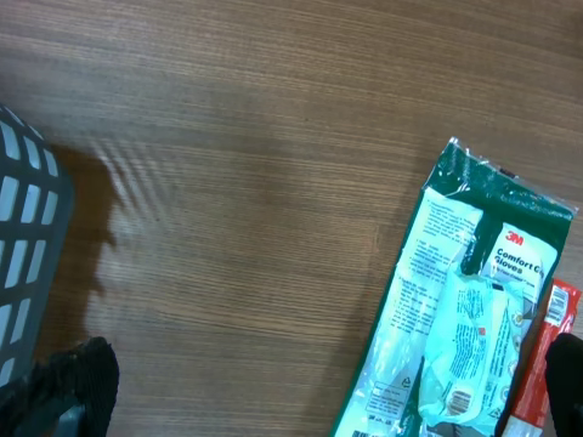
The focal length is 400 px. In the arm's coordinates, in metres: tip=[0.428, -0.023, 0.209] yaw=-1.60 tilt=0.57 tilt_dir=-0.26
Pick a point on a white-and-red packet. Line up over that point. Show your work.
White-and-red packet: pixel (527, 416)
Going straight down, the gripper lands at: (299, 289)
Offset right in the picture: about 0.187 m
Offset up in the picture: about -0.103 m
Picture right, in the arm's axes = (cos(yaw), sin(yaw)) = (cos(-1.60), sin(-1.60)) = (-0.029, -1.000)
Picture up, in the arm's axes = (-sin(yaw), cos(yaw)) = (1.000, -0.029)
Move = offset right * picture right + offset up * picture up = 0.187 * (-0.029, -1.000) + (-0.103) * (1.000, -0.029) = (-0.108, -0.184) m
New position = tip + move = (0.428, -0.023) + (-0.108, -0.184) = (0.320, -0.207) m
Length of the move = sqrt((-0.108)^2 + (-0.184)^2) = 0.213 m
Lined up already (within 0.02 m)? 0.213 >= 0.02, so no
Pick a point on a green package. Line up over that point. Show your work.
Green package: pixel (490, 226)
Going straight down, the gripper lands at: (299, 289)
Offset right in the picture: about 0.155 m
Offset up in the picture: about 0.053 m
Picture right, in the arm's axes = (cos(yaw), sin(yaw)) = (cos(-1.60), sin(-1.60)) = (-0.029, -1.000)
Picture up, in the arm's axes = (-sin(yaw), cos(yaw)) = (1.000, -0.029)
Move = offset right * picture right + offset up * picture up = 0.155 * (-0.029, -1.000) + 0.053 * (1.000, -0.029) = (0.049, -0.157) m
New position = tip + move = (0.428, -0.023) + (0.049, -0.157) = (0.477, -0.180) m
Length of the move = sqrt(0.049^2 + (-0.157)^2) = 0.164 m
Lined up already (within 0.02 m)? 0.164 >= 0.02, so no
